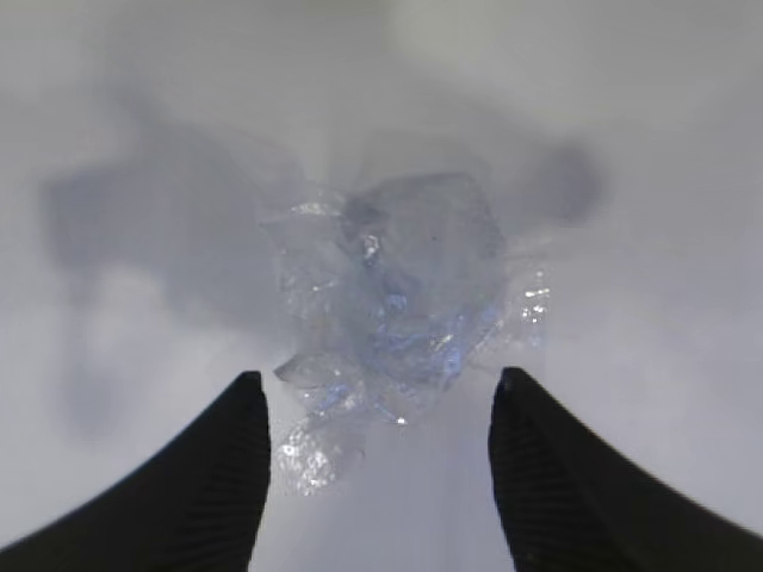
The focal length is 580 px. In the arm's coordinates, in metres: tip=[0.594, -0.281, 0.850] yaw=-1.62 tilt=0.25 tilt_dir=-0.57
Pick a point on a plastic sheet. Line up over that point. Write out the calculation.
Plastic sheet: at (394, 310)
Spot straight below the gripper: (351, 310)
Offset right in the picture: about 0.013 m
Offset up in the picture: about 0.000 m
Picture right, in the arm's axes = (cos(yaw), sin(yaw)) = (cos(-1.62), sin(-1.62)) = (-0.049, -0.999)
Picture up, in the arm's axes = (-sin(yaw), cos(yaw)) = (0.999, -0.049)
Move = offset right * picture right + offset up * picture up = 0.013 * (-0.049, -0.999) + 0.000 * (0.999, -0.049) = (-0.001, -0.013) m
Goal = tip + move = (0.594, -0.281) + (-0.001, -0.013) = (0.593, -0.294) m
Distance to move = sqrt((-0.001)^2 + (-0.013)^2) = 0.013 m
Lined up before moving (within 0.02 m)? 0.013 < 0.02, so yes
